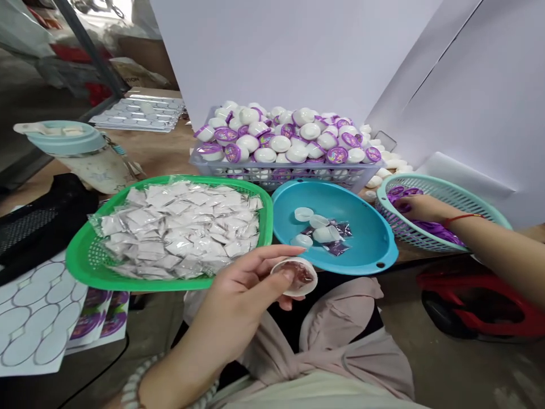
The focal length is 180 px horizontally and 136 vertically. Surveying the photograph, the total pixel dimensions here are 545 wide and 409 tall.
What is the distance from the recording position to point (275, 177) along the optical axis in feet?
1.37

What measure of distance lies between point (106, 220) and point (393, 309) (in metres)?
1.40

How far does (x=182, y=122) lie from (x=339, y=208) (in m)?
0.75

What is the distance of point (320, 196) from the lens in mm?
427

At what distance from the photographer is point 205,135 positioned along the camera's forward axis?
36.9 centimetres

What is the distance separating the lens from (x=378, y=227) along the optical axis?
14.02 inches

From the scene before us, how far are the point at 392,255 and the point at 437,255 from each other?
22.8 cm

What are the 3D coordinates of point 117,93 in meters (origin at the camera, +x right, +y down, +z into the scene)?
(-0.643, -0.616, 0.808)

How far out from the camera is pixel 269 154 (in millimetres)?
363

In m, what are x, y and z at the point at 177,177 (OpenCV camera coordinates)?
(-0.190, -0.073, 0.376)

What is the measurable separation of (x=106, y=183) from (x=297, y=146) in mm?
420

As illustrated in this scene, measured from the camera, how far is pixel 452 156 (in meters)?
0.58

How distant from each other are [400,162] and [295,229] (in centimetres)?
55.2

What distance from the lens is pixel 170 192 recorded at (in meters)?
0.36

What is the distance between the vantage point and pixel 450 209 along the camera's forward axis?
350mm

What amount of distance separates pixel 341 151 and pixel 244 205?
0.823ft

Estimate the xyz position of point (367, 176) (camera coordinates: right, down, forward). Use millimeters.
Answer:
(237, -93, 425)

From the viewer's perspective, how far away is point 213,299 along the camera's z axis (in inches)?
6.12
